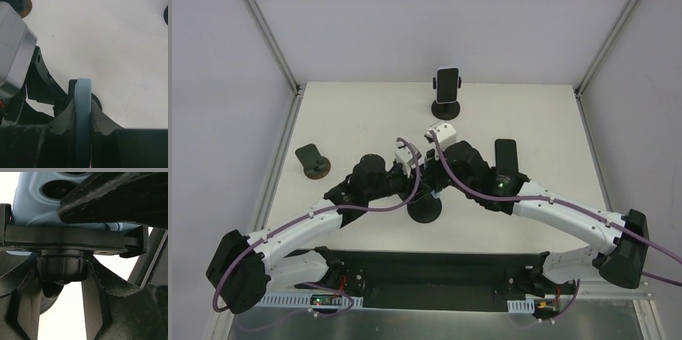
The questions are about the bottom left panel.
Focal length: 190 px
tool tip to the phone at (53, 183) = 8 cm
